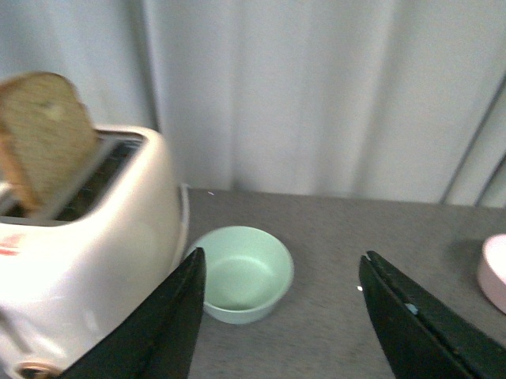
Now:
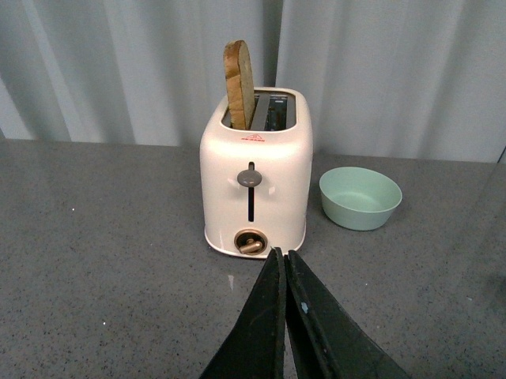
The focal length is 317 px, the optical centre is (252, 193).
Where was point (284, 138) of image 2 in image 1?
[52, 247]
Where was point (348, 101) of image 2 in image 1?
[255, 132]
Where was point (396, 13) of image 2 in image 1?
[301, 28]
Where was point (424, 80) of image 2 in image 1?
[346, 111]
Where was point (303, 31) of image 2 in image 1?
[182, 46]
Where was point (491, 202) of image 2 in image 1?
[417, 269]
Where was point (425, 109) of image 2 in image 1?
[351, 143]
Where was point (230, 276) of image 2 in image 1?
out of view
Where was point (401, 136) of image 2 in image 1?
[325, 172]
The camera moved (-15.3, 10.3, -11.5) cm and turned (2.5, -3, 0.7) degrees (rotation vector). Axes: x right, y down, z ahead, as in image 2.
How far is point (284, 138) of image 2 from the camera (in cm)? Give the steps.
Same point in image 1: (52, 247)
Lens distortion: small
Corrected for the turn = (52, 247) rotated by (-2.5, 3, -0.7) degrees = (74, 262)
Parallax in x = 74 - 284 = -210 px
Pixels from centre = 74 - 252 = -178 px
Depth = (focal length · move right - pixels from centre · move ahead) / parallax = (317 · (-15.3) - (-178) · (-11.5)) / (-210) = (-4850.1 - 2047) / (-210) = -6897.1 / (-210) = 32.8 cm
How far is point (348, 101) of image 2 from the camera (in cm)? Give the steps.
Same point in image 1: (255, 132)
Lens distortion: small
Corrected for the turn = (255, 132) rotated by (-2.5, 3, -0.7) degrees = (271, 146)
Parallax in x = 271 - 348 = -77 px
Pixels from centre = 271 - 252 = 19 px
Depth = (focal length · move right - pixels from centre · move ahead) / parallax = (317 · (-15.3) - 19 · (-11.5)) / (-77) = (-4850.1 - (-218.5)) / (-77) = -4631.6 / (-77) = 60.2 cm
